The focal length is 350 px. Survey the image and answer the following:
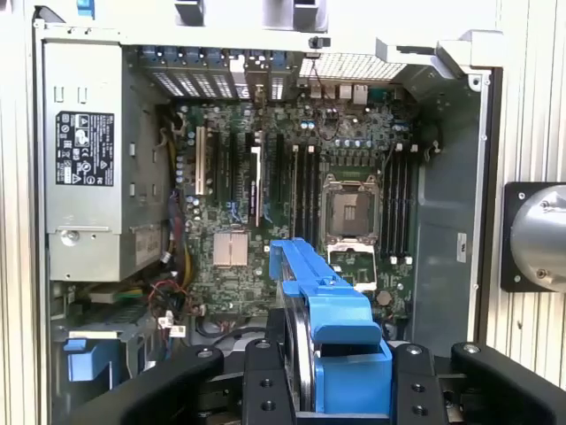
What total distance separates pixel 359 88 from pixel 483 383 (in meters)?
0.386

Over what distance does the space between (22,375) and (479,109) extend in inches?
25.75

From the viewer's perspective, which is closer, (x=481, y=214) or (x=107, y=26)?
(x=107, y=26)

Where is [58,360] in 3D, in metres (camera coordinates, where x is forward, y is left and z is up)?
(0.326, 0.215, -0.139)

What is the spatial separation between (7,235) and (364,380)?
0.547 m

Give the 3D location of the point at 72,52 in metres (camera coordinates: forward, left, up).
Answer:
(0.295, 0.183, 0.139)

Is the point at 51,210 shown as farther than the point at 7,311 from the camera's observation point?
No

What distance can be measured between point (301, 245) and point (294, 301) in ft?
0.215

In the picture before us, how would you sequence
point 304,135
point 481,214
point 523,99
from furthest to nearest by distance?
point 523,99 > point 304,135 > point 481,214

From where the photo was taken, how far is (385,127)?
458 millimetres

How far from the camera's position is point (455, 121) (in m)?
0.371

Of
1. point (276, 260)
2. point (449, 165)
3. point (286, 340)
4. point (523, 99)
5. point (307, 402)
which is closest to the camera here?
point (307, 402)

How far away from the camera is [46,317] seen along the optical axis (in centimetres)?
31.3

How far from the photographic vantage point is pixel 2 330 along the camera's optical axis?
1.549 feet

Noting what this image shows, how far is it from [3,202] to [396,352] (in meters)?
0.555

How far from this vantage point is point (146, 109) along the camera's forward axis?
0.360m

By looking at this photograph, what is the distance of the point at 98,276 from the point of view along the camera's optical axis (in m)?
0.310

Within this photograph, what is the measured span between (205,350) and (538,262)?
1.685 feet

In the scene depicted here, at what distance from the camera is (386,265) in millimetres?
469

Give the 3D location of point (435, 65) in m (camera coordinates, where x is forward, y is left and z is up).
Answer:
(0.323, -0.142, 0.140)

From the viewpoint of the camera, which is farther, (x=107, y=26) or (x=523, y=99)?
(x=523, y=99)

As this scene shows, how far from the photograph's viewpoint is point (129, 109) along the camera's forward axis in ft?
1.043

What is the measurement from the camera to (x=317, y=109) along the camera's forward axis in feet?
1.475
